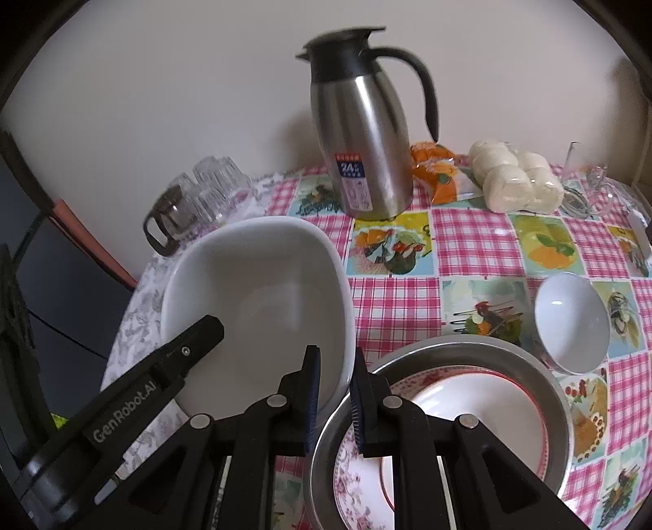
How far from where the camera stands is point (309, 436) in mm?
68

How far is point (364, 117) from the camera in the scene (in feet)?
0.788

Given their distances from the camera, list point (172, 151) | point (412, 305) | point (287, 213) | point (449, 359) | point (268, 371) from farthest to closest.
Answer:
point (172, 151) → point (287, 213) → point (412, 305) → point (449, 359) → point (268, 371)

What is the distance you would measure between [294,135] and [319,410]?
20.71 inches

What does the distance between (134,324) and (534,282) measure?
699 millimetres

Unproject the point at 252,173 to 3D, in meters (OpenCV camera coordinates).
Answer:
(-0.191, -0.279, 0.551)

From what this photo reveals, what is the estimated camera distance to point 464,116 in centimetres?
34.8

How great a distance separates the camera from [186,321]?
0.134 metres

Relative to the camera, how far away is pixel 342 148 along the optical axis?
27.5 cm

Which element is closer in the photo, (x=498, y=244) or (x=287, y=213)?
(x=498, y=244)

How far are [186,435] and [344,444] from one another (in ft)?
0.488

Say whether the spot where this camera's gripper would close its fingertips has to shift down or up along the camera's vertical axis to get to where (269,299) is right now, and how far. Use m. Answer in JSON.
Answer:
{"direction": "up", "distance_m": 0.028}

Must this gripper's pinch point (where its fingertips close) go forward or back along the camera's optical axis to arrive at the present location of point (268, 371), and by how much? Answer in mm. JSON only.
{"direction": "forward", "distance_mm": 28}

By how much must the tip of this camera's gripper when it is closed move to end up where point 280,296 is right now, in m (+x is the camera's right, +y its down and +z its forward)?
(-0.036, -0.030, 0.042)

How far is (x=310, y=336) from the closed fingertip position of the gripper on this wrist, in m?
0.033

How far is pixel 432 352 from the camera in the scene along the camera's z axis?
0.617ft

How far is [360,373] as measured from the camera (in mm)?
96

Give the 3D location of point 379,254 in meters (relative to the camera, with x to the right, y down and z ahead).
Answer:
(0.065, -0.044, 0.325)

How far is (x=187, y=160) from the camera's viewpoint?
52.2 centimetres

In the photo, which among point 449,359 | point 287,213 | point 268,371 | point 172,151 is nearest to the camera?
point 268,371

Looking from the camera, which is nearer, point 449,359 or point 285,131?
point 449,359

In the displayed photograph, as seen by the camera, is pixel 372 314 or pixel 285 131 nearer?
pixel 372 314

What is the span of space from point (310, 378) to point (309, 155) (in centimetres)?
52.0

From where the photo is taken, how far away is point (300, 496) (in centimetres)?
19.2

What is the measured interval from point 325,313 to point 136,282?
163.9 cm

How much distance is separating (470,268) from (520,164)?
0.673ft

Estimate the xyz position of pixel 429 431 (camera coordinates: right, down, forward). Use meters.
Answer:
(0.029, 0.043, 0.062)
